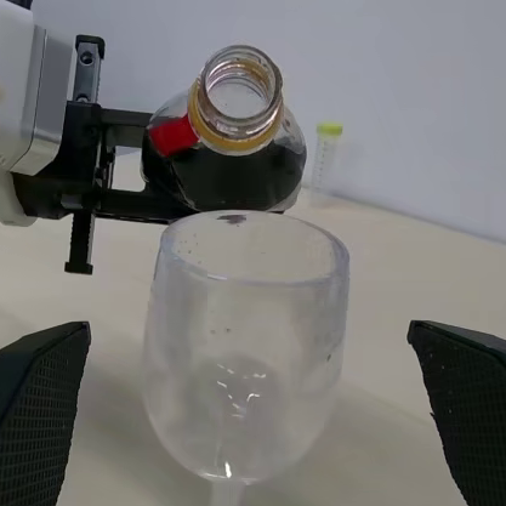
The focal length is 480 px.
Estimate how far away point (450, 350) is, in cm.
8.9
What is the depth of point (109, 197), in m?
0.216
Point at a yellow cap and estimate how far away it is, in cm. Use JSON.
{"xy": [333, 130], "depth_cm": 67.5}
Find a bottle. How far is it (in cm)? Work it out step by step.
Position in the image: (225, 146)
Opposite edges: (147, 129), (298, 126)
Size in the image = √((298 − 147)² + (129 − 126)²) = 151 px
True size ≈ 5.8 cm
Distance = focal length × true size ÷ size in the image = 480 × 5.8 ÷ 151 = 18.4 cm
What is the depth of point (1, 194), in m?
0.200
